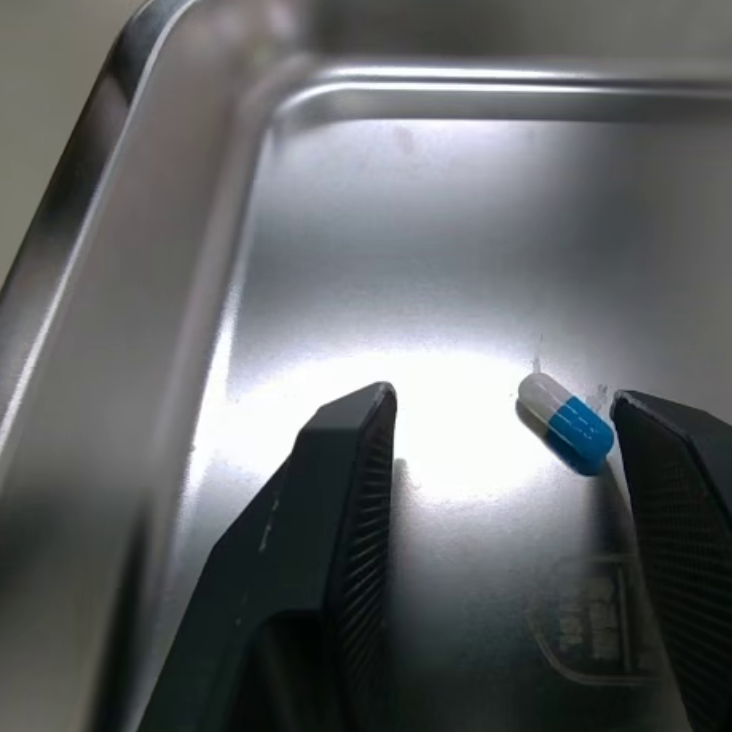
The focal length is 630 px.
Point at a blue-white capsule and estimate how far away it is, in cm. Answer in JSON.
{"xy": [576, 429], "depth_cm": 10.5}
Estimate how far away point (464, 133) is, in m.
0.146
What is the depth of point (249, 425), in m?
0.107
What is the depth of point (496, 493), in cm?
10.5
